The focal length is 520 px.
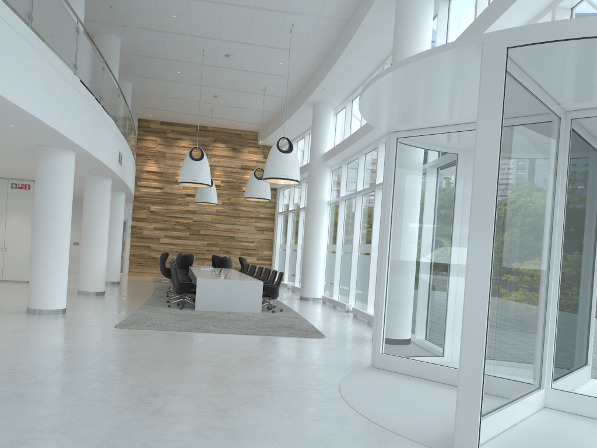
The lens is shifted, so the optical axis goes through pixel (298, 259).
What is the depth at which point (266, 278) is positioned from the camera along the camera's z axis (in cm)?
1384

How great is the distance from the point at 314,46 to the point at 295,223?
8.88 meters

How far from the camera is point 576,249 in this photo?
11.6 feet

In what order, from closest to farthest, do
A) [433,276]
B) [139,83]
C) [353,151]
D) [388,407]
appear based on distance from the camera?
1. [388,407]
2. [433,276]
3. [353,151]
4. [139,83]

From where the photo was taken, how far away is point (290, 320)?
432 inches

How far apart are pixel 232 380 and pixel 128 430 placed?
1846 mm

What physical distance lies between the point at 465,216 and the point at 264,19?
7.98 m

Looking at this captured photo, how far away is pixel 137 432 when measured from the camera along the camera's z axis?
395cm

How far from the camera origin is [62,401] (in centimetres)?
457

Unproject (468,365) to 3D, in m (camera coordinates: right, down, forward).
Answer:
(1.27, 0.79, 3.86)

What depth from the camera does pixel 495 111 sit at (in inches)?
150

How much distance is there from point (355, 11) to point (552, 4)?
6222 millimetres

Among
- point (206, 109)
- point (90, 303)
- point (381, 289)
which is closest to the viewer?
point (381, 289)

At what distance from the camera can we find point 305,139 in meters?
19.9

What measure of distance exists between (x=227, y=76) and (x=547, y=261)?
1402cm

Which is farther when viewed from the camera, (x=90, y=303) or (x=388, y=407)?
(x=90, y=303)

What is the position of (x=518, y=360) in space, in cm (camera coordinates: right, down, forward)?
(157, 72, 369)

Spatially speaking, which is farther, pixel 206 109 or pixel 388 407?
pixel 206 109

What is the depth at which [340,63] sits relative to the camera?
12676 millimetres

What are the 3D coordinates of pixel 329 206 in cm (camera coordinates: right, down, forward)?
(100, -174, 1694)

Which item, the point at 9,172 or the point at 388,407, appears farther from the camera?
the point at 9,172

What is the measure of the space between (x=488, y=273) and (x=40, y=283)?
834cm

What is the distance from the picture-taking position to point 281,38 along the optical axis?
41.9ft
